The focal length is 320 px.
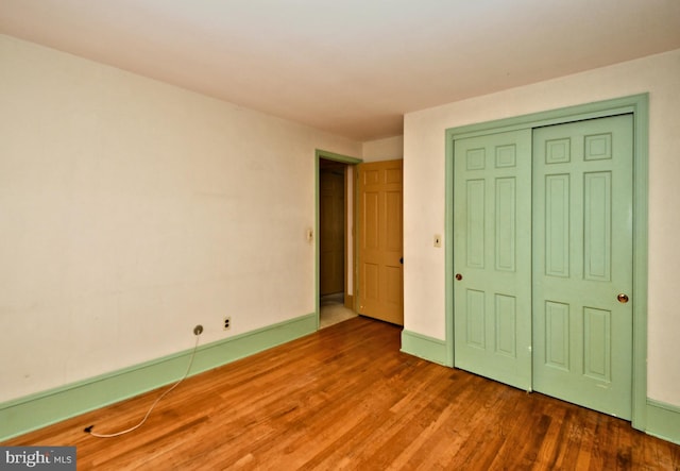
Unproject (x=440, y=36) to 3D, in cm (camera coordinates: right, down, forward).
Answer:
(60, -119, 194)

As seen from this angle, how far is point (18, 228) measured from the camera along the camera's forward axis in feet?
6.77

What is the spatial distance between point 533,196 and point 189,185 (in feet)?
9.61

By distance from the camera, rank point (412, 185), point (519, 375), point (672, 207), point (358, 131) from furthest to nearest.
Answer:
point (358, 131) → point (412, 185) → point (519, 375) → point (672, 207)

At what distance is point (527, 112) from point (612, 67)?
557 millimetres

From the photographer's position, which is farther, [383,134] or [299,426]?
[383,134]

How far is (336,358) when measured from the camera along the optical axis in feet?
10.7

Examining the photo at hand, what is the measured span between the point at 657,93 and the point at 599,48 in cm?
51

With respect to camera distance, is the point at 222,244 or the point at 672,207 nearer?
the point at 672,207

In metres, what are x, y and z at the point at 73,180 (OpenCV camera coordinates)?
(-1.86, -0.39, 2.26)

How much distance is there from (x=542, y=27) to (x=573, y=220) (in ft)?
4.61

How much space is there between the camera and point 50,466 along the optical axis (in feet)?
6.05

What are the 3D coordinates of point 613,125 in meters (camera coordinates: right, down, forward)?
(1.95, -0.78, 2.31)

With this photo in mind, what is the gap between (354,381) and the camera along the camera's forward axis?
111 inches

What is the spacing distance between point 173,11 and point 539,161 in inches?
107

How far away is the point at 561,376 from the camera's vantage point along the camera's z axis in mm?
2553

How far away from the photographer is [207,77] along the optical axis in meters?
2.53

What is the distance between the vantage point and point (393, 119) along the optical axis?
357cm

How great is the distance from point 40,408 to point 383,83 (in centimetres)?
335

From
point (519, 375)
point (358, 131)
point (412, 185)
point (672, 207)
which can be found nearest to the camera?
point (672, 207)

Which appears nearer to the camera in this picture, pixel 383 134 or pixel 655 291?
pixel 655 291

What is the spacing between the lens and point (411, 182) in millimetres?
3342

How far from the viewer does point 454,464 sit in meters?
1.88
